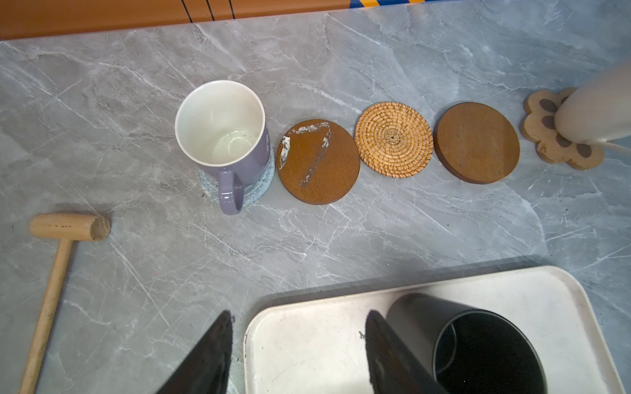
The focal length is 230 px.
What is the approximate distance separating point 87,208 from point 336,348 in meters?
0.342

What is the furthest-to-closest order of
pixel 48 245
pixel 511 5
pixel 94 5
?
pixel 511 5, pixel 94 5, pixel 48 245

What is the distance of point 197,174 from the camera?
29.4cm

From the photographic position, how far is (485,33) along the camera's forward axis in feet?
1.277

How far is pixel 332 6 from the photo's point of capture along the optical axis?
0.399 m

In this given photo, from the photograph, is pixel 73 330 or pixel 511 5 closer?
pixel 73 330

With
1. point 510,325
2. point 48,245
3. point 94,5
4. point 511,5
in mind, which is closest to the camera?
point 510,325

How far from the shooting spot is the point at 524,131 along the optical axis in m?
0.342

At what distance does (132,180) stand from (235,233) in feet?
0.505

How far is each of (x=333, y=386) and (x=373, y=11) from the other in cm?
50.0

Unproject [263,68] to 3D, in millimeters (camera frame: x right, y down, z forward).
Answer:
(-80, -182, 346)

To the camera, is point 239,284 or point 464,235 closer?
point 239,284

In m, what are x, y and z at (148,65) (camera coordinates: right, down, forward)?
(-0.254, -0.186, 0.334)

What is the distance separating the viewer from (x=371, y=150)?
319 millimetres

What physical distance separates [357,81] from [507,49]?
0.248 m

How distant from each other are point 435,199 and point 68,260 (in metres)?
0.456

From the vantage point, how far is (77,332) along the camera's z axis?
0.246 meters

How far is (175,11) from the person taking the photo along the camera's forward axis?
14.33 inches

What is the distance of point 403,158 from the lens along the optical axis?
31.9cm

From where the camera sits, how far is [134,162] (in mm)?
297

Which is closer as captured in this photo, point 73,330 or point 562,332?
point 73,330

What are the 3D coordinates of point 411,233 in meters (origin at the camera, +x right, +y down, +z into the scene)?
(0.118, 0.042, 0.300)

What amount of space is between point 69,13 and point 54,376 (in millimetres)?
475
